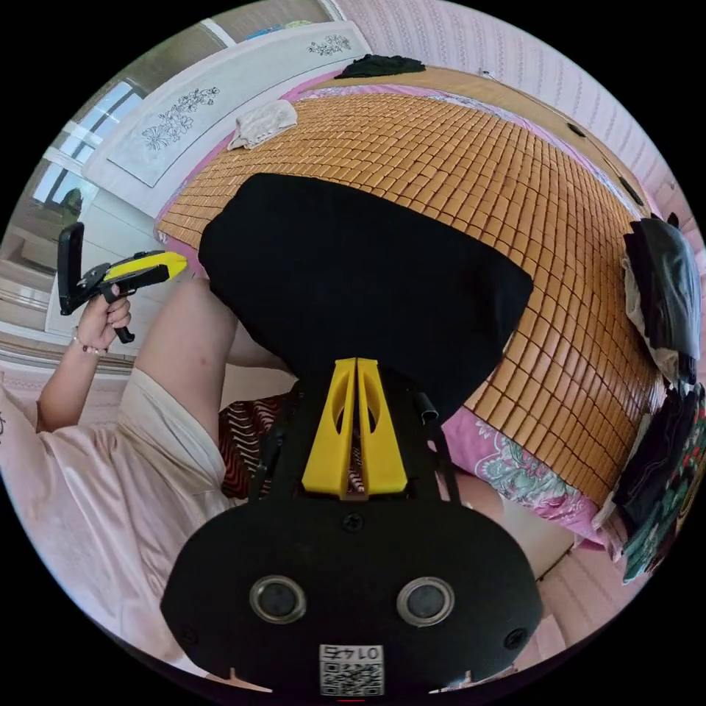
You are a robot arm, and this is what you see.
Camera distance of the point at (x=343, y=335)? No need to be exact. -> 26 cm.
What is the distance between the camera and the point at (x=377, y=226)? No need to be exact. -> 26 cm.
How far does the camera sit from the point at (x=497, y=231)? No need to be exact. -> 24 cm.
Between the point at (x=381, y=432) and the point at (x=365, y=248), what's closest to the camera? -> The point at (x=381, y=432).
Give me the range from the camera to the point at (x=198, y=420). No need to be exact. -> 27 cm.
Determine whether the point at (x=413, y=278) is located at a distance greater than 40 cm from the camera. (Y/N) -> N.
